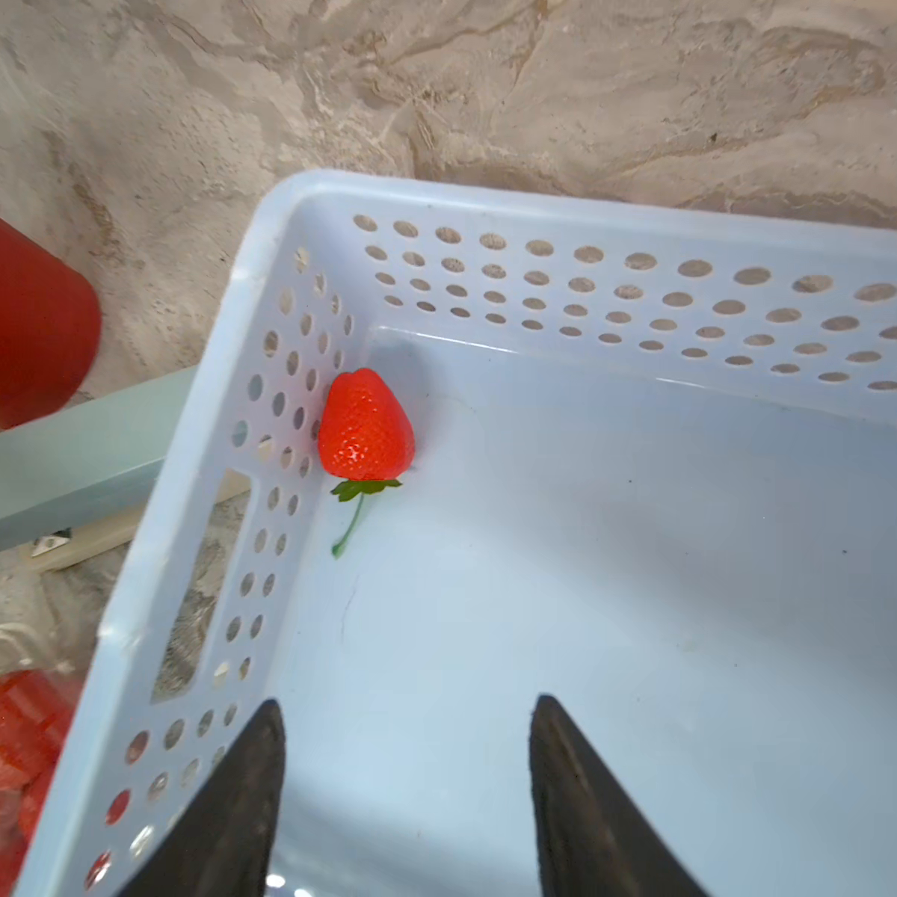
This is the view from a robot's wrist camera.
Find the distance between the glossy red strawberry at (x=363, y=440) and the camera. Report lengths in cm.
Approximately 18.7cm.
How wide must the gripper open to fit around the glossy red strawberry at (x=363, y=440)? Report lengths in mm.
roughly 34mm
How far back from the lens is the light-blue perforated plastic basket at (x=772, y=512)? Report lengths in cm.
About 18.6cm.
